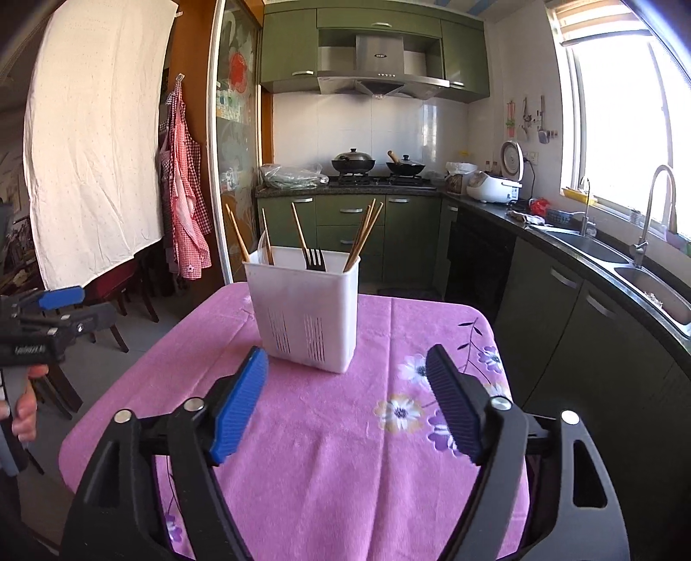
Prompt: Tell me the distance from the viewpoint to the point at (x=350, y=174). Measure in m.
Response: About 1.894 metres.

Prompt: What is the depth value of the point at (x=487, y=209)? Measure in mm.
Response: About 1149 millimetres.

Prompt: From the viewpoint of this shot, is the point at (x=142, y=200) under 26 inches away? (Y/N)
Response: N.

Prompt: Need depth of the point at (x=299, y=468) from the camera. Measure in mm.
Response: About 227 millimetres.

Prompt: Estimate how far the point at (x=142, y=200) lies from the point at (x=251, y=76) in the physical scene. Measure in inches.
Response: About 45.4 inches.

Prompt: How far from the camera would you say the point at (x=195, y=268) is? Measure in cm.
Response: About 115.6 centimetres.

